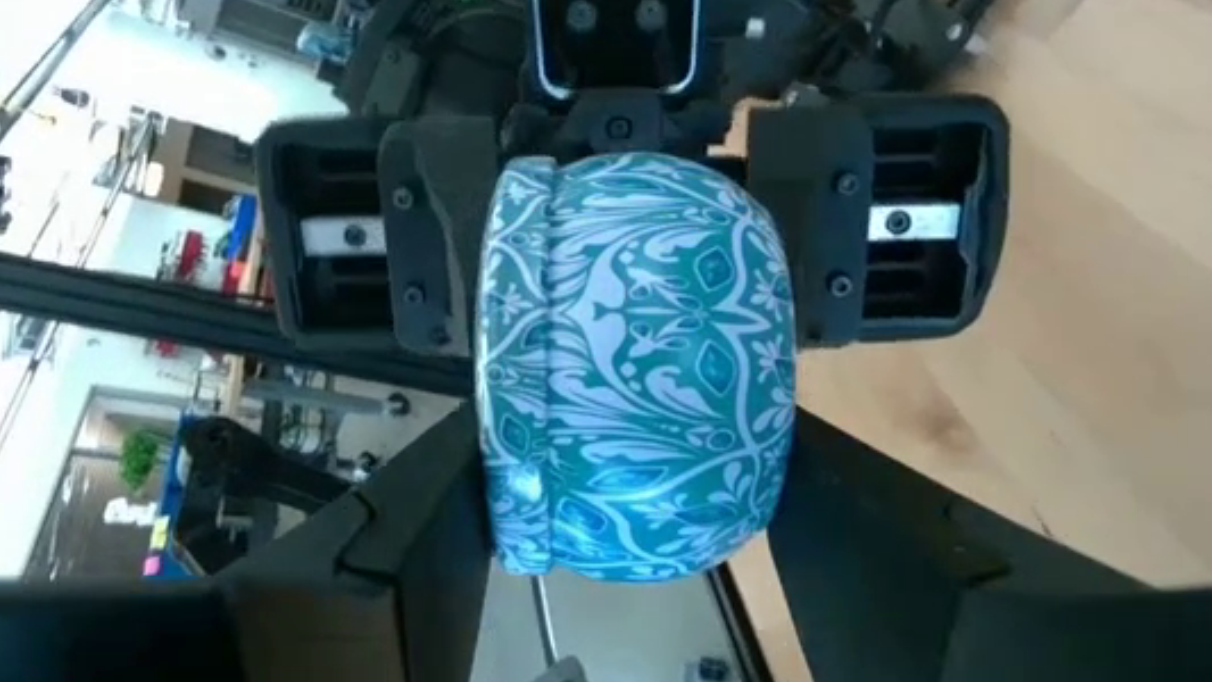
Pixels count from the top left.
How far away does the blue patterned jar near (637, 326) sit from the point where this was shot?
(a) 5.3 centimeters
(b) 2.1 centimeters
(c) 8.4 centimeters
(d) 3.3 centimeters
(c)
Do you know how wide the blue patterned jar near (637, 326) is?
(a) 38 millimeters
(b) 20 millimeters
(a)
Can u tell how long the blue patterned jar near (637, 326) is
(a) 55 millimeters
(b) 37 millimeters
(a)
